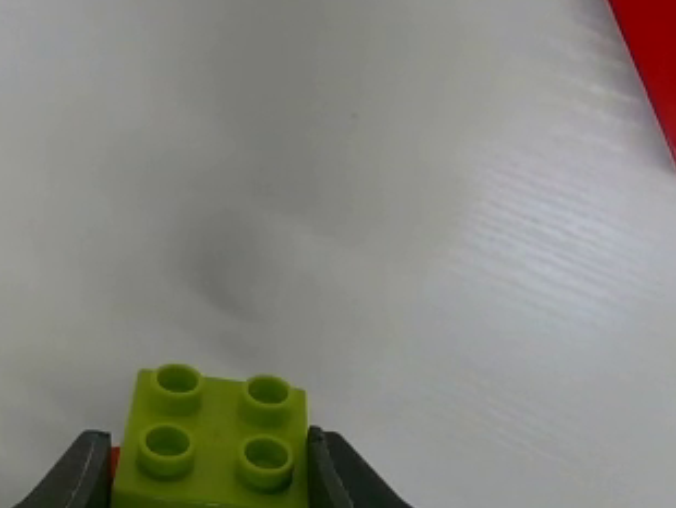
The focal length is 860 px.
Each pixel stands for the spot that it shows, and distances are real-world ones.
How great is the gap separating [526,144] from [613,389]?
0.079m

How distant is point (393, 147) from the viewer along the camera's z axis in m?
0.241

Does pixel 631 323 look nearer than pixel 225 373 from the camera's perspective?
Yes

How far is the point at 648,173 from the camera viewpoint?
228 mm

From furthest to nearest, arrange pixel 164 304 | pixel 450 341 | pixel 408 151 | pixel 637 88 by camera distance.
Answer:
pixel 164 304 > pixel 450 341 > pixel 408 151 > pixel 637 88

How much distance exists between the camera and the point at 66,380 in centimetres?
31.6

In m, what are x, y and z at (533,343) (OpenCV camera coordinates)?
(0.056, 0.027, 0.259)

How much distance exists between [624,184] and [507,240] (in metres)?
0.033

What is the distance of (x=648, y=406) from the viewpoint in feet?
0.851

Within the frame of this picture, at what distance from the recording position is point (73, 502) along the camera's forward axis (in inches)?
3.86

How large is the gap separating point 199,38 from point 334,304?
0.294 feet

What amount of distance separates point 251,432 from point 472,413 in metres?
0.141

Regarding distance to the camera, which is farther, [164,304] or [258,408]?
[164,304]

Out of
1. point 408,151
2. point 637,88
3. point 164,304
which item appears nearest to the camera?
point 637,88

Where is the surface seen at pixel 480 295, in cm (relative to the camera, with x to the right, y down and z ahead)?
(4.1, 1.2, 25.6)

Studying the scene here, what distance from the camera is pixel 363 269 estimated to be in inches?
10.29

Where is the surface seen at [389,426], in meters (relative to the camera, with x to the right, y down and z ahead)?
(0.017, 0.057, 0.287)

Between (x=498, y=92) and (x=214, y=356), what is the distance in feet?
0.423

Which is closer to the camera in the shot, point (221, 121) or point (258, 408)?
point (258, 408)

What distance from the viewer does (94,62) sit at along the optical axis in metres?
0.251

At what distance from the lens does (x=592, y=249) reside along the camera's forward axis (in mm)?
241

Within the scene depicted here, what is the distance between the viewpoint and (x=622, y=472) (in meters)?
0.272

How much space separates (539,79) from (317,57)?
5.7 cm
